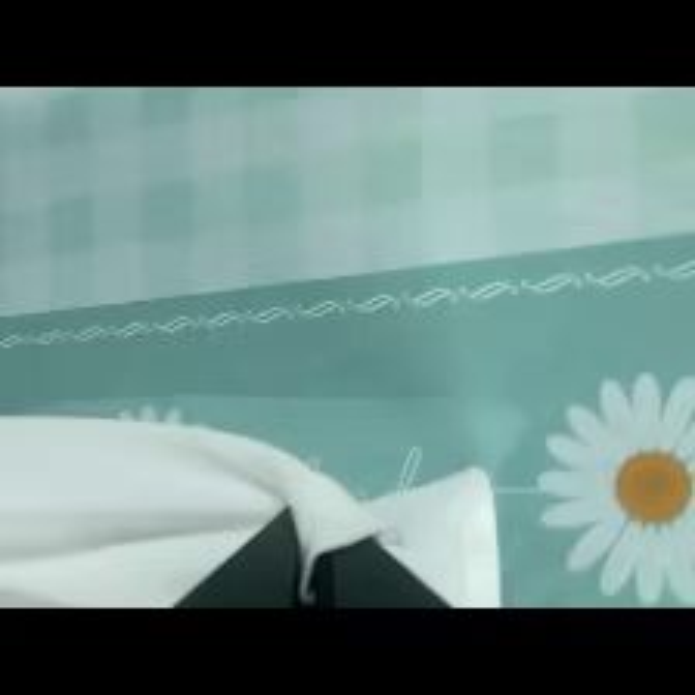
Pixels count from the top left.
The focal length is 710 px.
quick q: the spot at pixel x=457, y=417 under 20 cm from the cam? nope
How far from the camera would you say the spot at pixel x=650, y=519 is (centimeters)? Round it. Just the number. 39
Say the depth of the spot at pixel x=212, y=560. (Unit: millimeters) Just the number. 276
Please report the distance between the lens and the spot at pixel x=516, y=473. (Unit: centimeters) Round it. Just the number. 41
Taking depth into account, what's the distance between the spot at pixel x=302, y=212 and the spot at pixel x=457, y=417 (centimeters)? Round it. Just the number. 17
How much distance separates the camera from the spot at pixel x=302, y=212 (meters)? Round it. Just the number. 0.46
